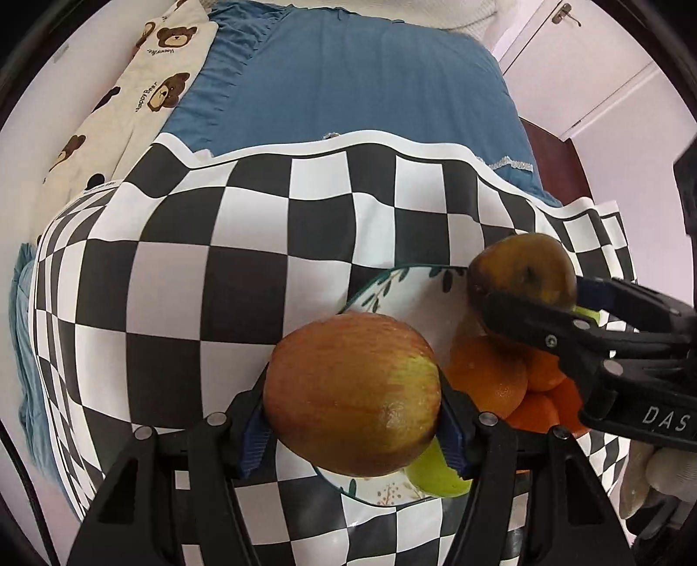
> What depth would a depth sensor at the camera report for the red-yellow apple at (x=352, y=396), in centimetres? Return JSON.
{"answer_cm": 7}
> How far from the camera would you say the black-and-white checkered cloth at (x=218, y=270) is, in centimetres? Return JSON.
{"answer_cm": 11}
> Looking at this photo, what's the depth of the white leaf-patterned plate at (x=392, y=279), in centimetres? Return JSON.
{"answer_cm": 14}
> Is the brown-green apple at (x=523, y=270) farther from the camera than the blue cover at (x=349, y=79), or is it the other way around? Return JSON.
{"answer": "blue cover"}
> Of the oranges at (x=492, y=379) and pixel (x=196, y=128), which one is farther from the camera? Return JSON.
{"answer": "pixel (x=196, y=128)"}
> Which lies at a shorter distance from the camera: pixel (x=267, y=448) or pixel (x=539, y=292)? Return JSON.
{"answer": "pixel (x=539, y=292)"}
